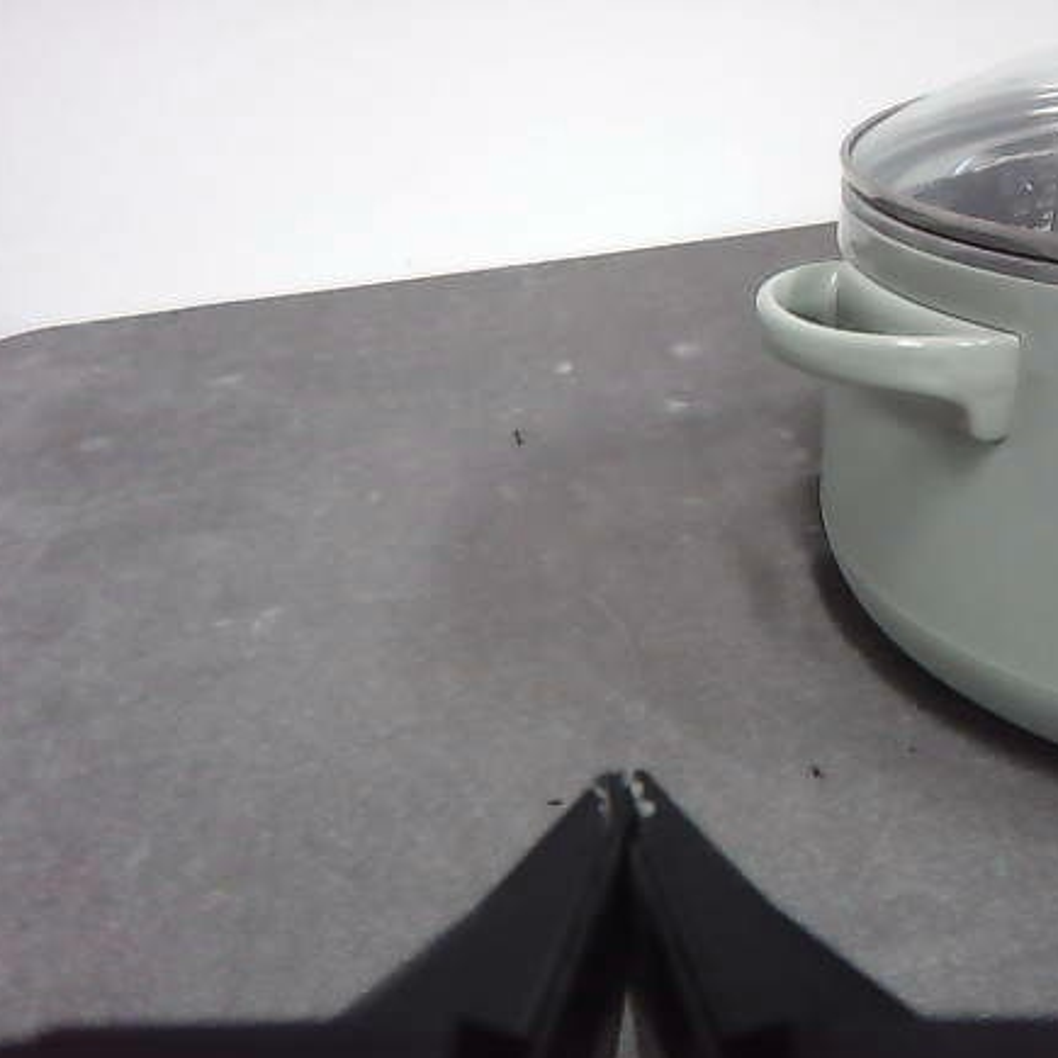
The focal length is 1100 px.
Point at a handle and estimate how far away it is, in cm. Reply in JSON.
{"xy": [959, 363], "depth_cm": 24.0}
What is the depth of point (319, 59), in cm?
69.3
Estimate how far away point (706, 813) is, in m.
0.299
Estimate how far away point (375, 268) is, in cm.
76.9
